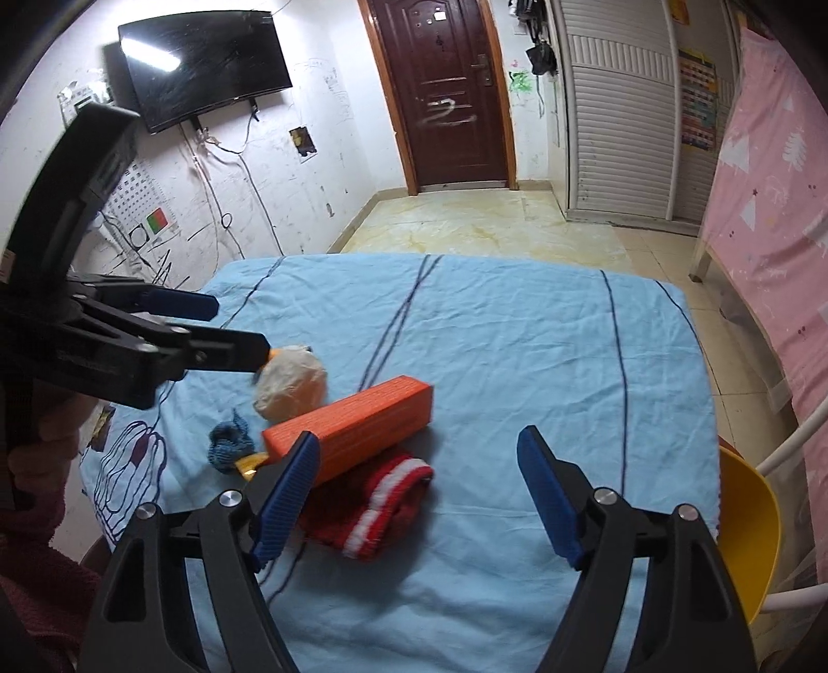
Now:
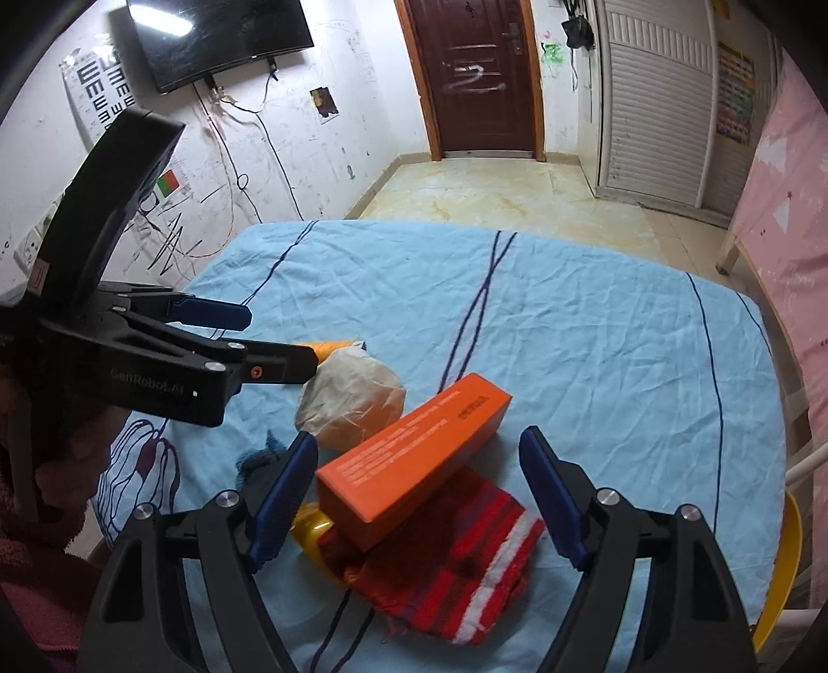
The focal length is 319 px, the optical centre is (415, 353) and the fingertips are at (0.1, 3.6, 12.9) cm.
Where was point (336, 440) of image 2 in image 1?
[280, 411]
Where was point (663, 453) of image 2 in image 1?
[556, 421]
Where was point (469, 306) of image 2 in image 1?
[394, 316]
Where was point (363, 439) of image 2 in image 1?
[297, 410]
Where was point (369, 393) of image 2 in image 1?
[299, 373]
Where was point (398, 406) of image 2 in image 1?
[321, 383]
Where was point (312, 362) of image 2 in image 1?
[261, 352]
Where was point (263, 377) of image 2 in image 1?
[208, 363]
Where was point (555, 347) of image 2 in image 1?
[460, 341]
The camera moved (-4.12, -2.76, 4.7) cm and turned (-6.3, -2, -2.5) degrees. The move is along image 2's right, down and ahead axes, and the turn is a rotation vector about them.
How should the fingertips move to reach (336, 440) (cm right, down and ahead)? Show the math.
Match in image 1: (280, 411)
Lens distortion: small
With the camera's turn undone = (280, 411) rotated by (6.3, 2, 2.5) degrees = (293, 369)
Shift in y = 369 - 440 = -71 px
Pixels from centre = 369 - 353 = 16 px
Depth = (focal length * move down - pixels from centre * move ahead) / shift = (319 * (-2.76) - 16 * 4.7) / (-71) = (-880.44 - 75.2) / (-71) = -955.64 / (-71) = 13.5 cm
Right of the camera ≈ -3.5 cm
Down from the camera ≈ 3.9 cm
Offset = (right, down, depth) - fingertips = (-3.5, 3.9, 13.5) - (0.1, 3.6, 12.9) = (-3.6, 0.3, 0.6) cm
Between the fingers? maybe
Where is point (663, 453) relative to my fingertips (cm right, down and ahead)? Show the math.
Match in image 1: (556, 421)
Lens distortion: too large to triangulate
Depth by eye ≈ 12.0 cm
Right of the camera ≈ 12.7 cm
Down from the camera ≈ 5.1 cm
Offset = (right, down, depth) - fingertips = (12.7, 5.1, 12.0) - (0.1, 3.6, 12.9) = (12.6, 1.5, -0.9) cm
Between the fingers? no
